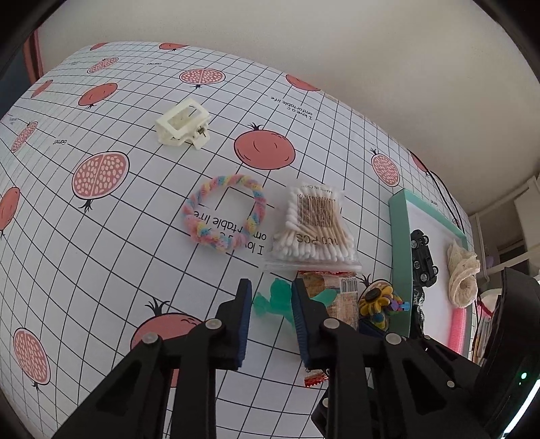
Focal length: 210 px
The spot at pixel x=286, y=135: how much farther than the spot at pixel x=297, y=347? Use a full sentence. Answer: Depth-wise, the spot at pixel x=286, y=135 exceeds the spot at pixel x=297, y=347 by 8.1 cm.
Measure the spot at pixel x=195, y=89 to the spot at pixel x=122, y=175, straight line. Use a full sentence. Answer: The estimated distance from the spot at pixel x=122, y=175 to the spot at pixel x=195, y=89 is 16.4 cm.
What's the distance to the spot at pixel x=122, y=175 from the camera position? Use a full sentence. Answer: The depth of the spot at pixel x=122, y=175 is 15.9 cm.
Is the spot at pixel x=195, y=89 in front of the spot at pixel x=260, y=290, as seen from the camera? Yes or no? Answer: No.
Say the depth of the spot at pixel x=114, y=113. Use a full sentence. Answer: Measured from the camera, the spot at pixel x=114, y=113 is 17.7 cm away.
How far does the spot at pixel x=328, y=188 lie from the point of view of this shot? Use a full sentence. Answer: The spot at pixel x=328, y=188 lies at roughly 18.1 cm from the camera.
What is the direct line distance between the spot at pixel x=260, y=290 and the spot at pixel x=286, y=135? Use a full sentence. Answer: Measured point to point, the spot at pixel x=260, y=290 and the spot at pixel x=286, y=135 are 18.4 cm apart.
